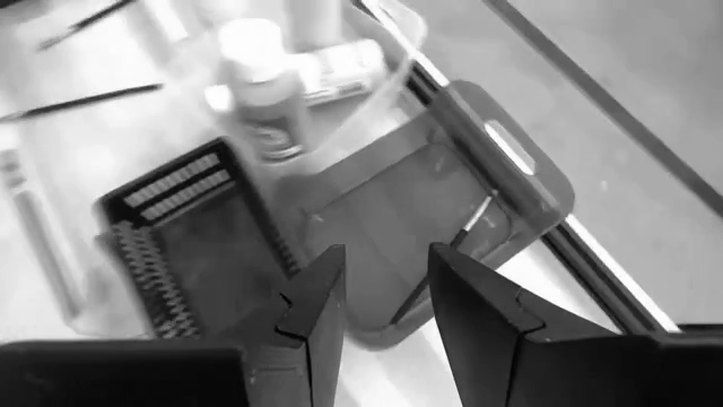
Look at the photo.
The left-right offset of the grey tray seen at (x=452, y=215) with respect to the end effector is 0.07 metres to the right.
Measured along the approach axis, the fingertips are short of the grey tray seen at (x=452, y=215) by 0.22 metres.
